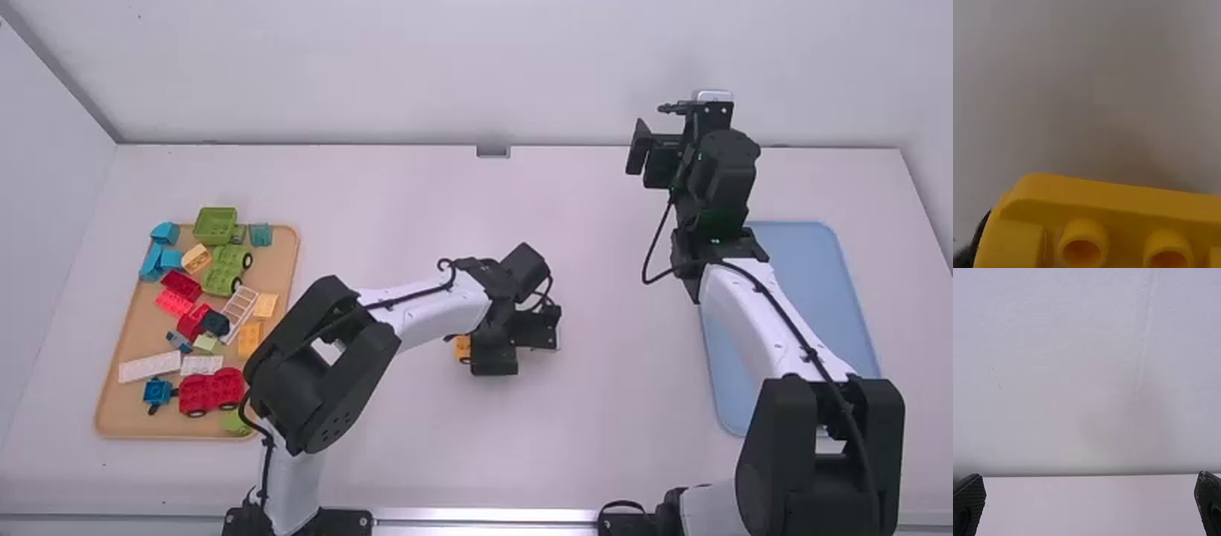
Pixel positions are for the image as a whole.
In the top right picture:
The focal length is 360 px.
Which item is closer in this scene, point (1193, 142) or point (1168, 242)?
point (1168, 242)

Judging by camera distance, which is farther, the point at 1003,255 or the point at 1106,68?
the point at 1106,68

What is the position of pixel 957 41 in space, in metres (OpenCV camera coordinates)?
(-0.035, -0.025, 0.099)

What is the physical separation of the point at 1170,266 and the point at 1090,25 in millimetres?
60

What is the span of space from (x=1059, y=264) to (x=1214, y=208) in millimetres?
35

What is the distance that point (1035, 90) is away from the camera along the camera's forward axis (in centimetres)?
10.1

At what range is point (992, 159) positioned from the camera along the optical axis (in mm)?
110

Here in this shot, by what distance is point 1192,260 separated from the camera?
0.069 m

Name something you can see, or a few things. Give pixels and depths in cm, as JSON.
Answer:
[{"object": "yellow block", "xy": [1123, 198], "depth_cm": 7.5}]

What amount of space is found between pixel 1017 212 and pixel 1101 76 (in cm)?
4.2

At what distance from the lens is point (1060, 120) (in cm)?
10.3

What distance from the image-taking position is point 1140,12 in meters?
0.089

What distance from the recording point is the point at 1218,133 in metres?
0.097

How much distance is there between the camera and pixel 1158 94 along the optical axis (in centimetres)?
9.6

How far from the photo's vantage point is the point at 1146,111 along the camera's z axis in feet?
0.323

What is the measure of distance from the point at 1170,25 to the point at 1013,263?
0.214 feet

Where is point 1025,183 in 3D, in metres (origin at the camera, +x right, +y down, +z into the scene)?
(-0.013, 0.011, 0.078)

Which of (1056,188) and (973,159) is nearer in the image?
(1056,188)
